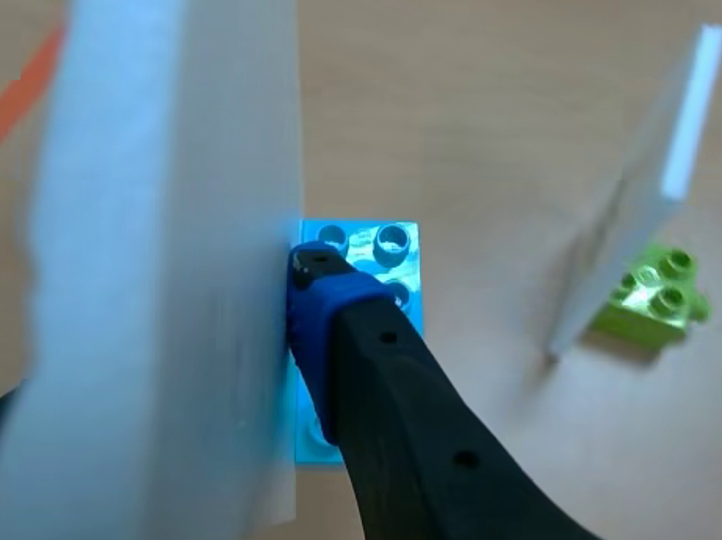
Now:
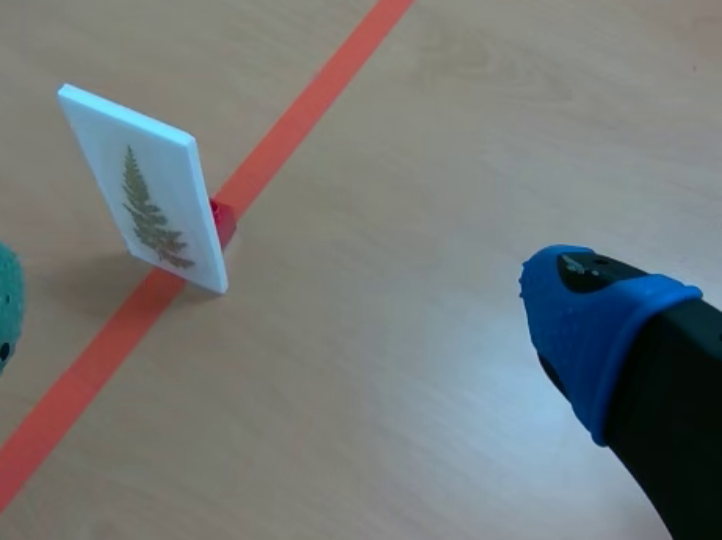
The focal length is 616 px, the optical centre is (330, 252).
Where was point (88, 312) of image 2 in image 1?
out of view
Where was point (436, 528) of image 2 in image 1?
out of view
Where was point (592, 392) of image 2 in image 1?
on the gripper
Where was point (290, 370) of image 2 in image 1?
out of view
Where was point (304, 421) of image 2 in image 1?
out of view
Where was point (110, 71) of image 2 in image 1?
out of view
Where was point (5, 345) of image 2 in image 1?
on the gripper
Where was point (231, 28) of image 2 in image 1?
out of view
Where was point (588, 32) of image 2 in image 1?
out of view
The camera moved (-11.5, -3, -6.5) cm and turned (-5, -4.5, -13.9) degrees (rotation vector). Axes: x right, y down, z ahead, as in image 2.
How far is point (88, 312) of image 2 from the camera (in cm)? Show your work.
In image 1: out of view, so can't triangulate
Depth ≈ 31.2 cm
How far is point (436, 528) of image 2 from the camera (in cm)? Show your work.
In image 1: out of view, so can't triangulate
Depth ≈ 26.4 cm
